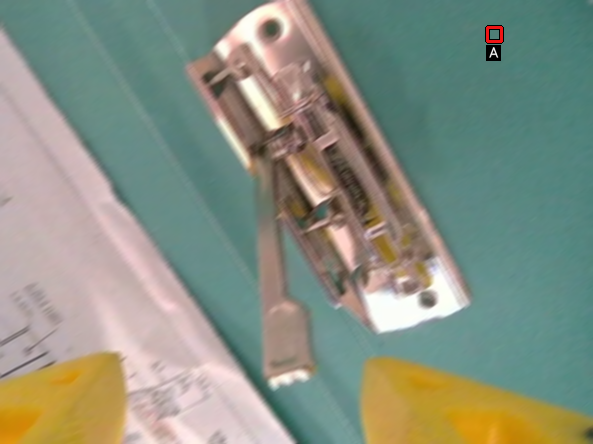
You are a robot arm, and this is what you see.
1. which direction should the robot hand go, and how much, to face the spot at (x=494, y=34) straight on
60 millimeters right, 56 millimeters up
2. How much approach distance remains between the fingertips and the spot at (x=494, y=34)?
about 54 millimeters
